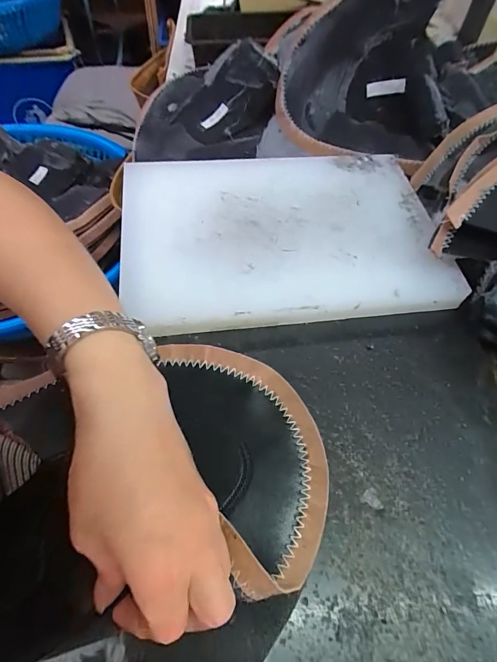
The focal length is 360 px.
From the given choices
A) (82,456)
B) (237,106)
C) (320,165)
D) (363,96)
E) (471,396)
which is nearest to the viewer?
(82,456)

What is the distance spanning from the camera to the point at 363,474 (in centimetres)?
25.7

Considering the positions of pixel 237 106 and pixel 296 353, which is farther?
pixel 237 106

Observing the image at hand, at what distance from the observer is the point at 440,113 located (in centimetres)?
40.6

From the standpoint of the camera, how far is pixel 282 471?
24.6cm

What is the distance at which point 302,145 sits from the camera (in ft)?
1.472

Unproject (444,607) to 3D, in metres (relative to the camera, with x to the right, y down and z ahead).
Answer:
(0.118, 0.166, 0.219)

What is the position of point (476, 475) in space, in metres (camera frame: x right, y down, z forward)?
(0.163, 0.104, 0.261)

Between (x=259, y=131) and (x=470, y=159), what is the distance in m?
0.258

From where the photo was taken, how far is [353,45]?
41.8cm

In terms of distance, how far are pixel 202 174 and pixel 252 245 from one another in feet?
0.370

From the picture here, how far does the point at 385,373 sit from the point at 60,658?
0.277 metres

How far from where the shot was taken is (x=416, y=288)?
32.1 cm

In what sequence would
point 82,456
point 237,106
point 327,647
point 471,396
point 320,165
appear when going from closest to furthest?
point 82,456 → point 327,647 → point 471,396 → point 320,165 → point 237,106

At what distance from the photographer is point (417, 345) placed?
31.7 cm

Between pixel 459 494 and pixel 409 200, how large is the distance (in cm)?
27.7

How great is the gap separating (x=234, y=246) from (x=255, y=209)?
0.181ft

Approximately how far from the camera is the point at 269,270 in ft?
1.039

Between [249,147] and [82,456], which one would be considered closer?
[82,456]

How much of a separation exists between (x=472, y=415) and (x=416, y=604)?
0.460 ft

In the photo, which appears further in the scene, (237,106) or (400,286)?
(237,106)

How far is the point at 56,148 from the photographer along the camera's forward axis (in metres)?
0.650

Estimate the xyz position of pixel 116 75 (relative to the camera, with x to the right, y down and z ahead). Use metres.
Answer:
(-0.363, -0.706, 1.006)
